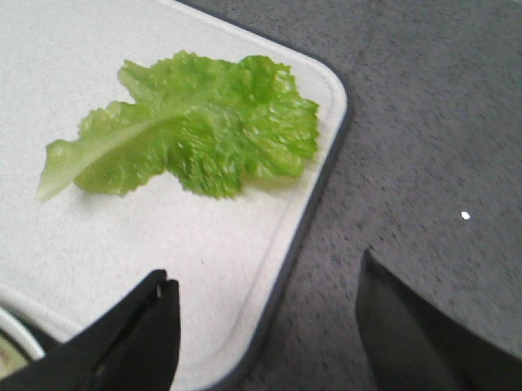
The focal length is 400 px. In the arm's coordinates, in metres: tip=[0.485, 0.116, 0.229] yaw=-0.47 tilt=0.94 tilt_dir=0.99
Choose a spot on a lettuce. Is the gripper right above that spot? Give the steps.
Lettuce: at (196, 133)
Going straight down, the gripper lands at: (240, 357)
Offset right in the image ~ -0.030 m
Offset up in the image ~ 0.116 m
Image right, in the arm's axes = (cos(yaw), sin(yaw)) = (cos(-0.47), sin(-0.47)) = (0.892, -0.453)
Image up, in the arm's axes = (-sin(yaw), cos(yaw)) = (0.453, 0.892)
Move = offset right * image right + offset up * image up = -0.030 * (0.892, -0.453) + 0.116 * (0.453, 0.892) = (0.026, 0.117) m
New position = tip + move = (0.485, 0.116) + (0.026, 0.117) = (0.511, 0.233) m
Length of the move = sqrt(0.026**2 + 0.117**2) = 0.120 m
Lined up (within 0.02 m)? 0.120 >= 0.02, so no
